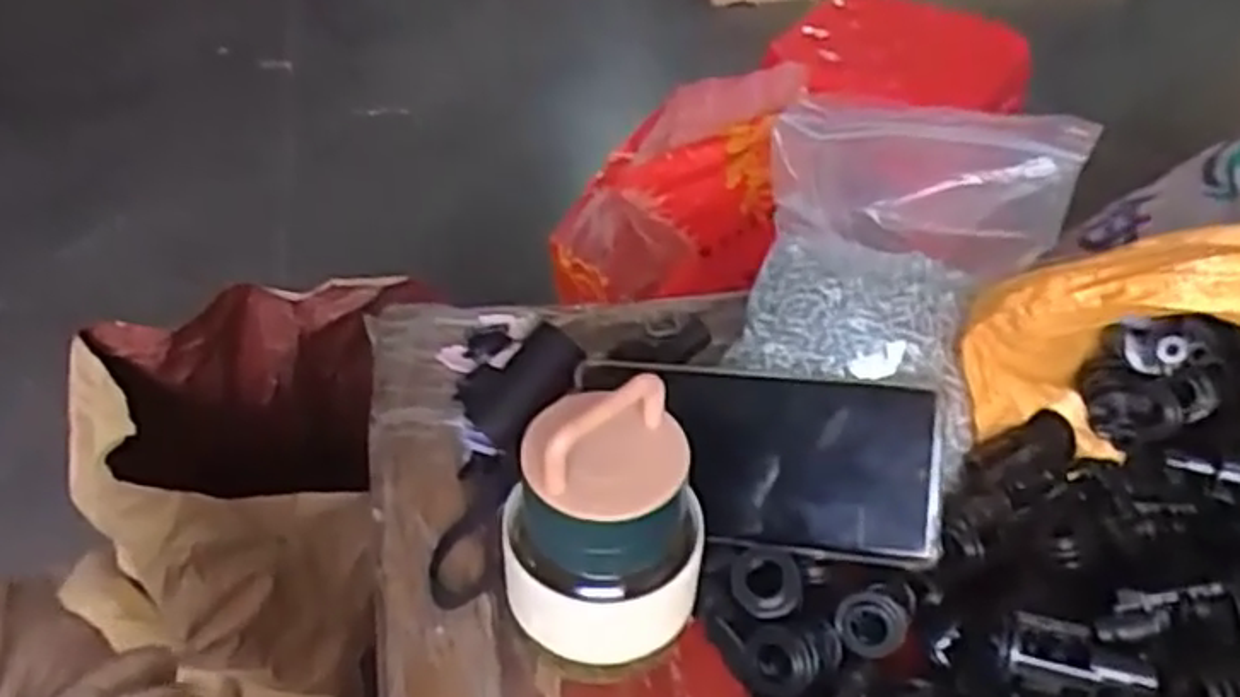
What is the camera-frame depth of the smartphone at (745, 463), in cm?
44.3
